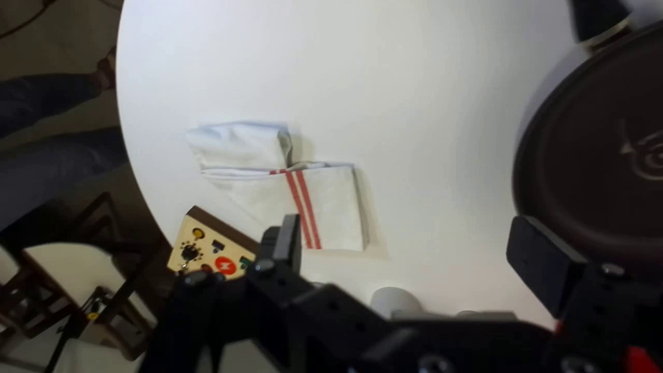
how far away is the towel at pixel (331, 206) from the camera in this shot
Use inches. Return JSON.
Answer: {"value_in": 22.5}
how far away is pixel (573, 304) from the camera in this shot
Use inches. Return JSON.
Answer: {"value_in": 3.7}
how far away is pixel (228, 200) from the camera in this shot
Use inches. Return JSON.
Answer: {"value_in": 25.2}
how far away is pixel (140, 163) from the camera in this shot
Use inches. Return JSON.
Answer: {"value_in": 25.9}
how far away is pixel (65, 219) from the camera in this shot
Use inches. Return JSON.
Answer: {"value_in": 87.6}
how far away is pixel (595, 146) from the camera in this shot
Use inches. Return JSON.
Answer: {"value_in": 15.9}
